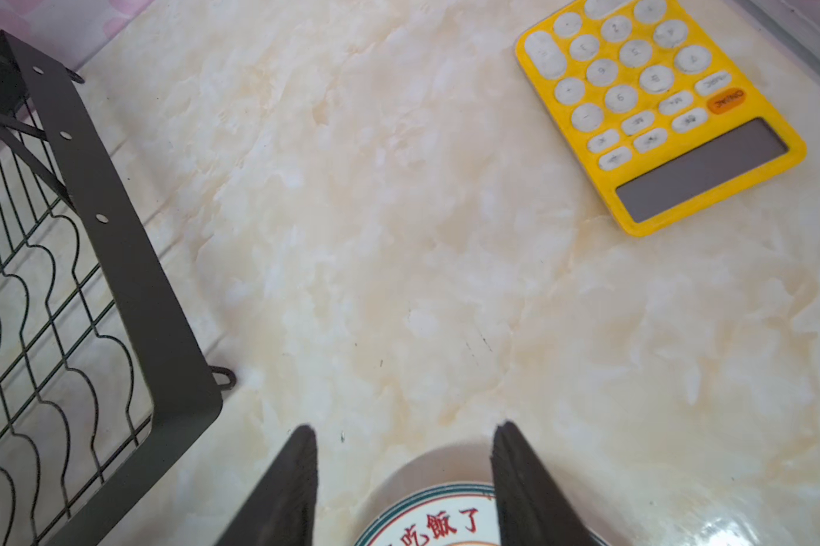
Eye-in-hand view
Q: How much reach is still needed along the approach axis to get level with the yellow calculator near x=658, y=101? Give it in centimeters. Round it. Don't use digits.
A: Fifteen centimetres
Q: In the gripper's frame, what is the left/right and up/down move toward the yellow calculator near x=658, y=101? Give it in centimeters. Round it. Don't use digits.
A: Right by fourteen centimetres, up by five centimetres
